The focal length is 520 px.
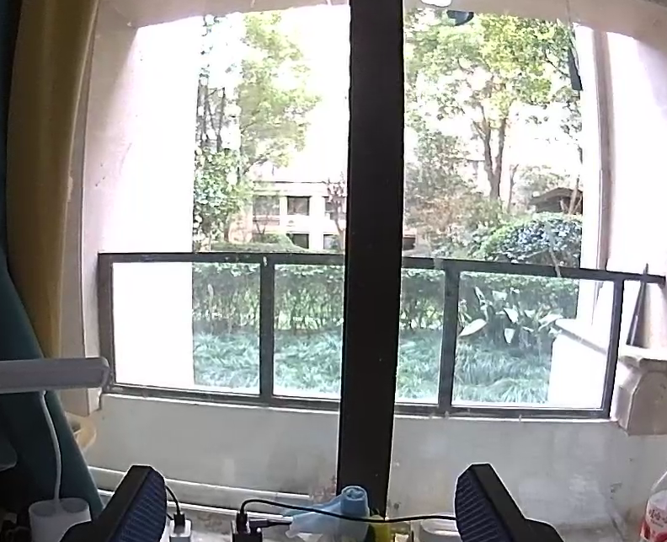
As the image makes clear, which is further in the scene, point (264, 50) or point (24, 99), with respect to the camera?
point (264, 50)

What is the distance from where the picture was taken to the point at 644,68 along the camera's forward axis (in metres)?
0.758

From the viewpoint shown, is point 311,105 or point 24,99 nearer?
point 24,99

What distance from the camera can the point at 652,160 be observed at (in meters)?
0.776

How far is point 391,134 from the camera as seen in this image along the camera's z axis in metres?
0.680

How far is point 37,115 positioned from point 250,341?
0.487 m

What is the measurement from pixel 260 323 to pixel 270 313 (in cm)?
2.5

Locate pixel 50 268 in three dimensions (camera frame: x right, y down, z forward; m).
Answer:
(-0.372, -0.012, 0.612)

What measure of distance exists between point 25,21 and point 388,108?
0.489 meters

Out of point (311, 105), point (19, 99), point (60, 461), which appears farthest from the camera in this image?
point (311, 105)

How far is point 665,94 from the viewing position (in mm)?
754

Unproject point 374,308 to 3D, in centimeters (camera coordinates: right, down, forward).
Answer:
(5.4, 5.0, 68.8)

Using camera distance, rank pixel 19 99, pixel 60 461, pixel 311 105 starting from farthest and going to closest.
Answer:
1. pixel 311 105
2. pixel 60 461
3. pixel 19 99

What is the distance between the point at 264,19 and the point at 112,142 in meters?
0.338

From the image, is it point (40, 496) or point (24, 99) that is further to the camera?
point (40, 496)

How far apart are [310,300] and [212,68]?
42.1 centimetres

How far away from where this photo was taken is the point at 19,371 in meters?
0.493

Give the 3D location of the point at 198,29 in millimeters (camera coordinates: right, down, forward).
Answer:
(-226, -422, 809)

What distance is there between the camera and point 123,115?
0.839 m

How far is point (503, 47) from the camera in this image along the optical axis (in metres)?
0.787

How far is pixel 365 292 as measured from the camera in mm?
687

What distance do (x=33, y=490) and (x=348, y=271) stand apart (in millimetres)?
573

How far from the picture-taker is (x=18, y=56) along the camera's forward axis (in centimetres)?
51.7
